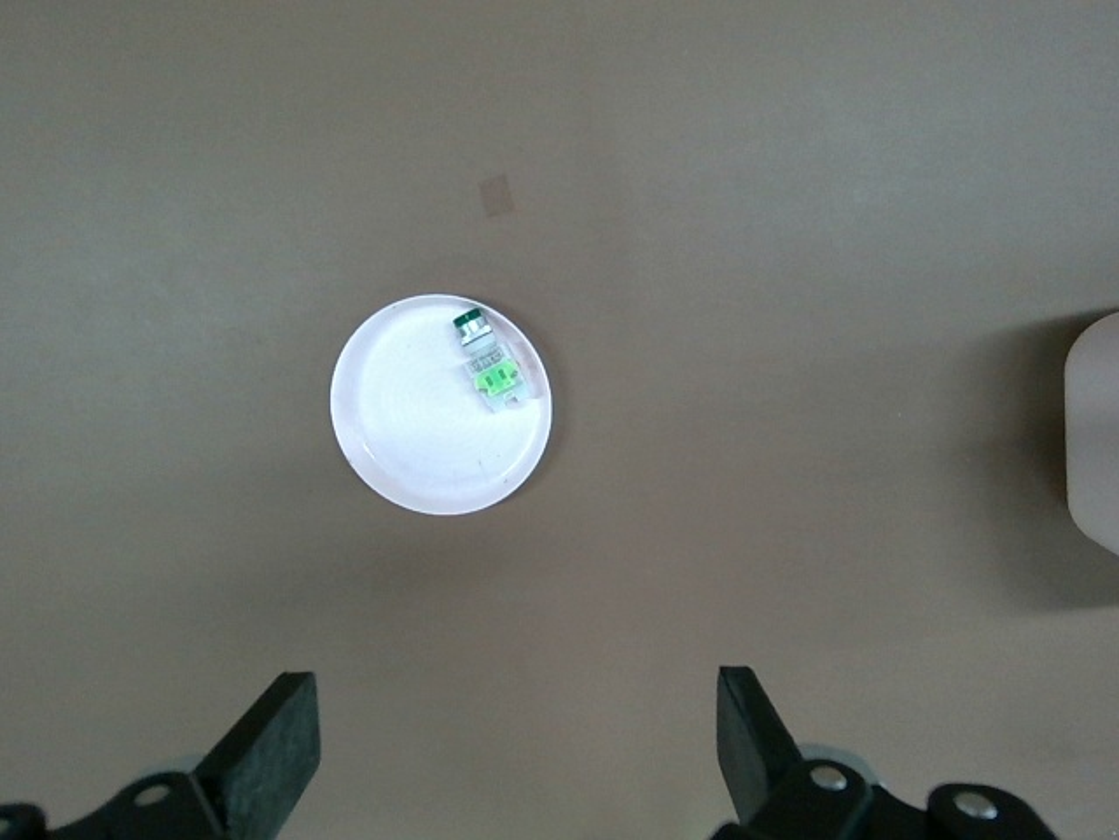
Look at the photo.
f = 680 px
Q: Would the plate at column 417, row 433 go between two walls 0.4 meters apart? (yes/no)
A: yes
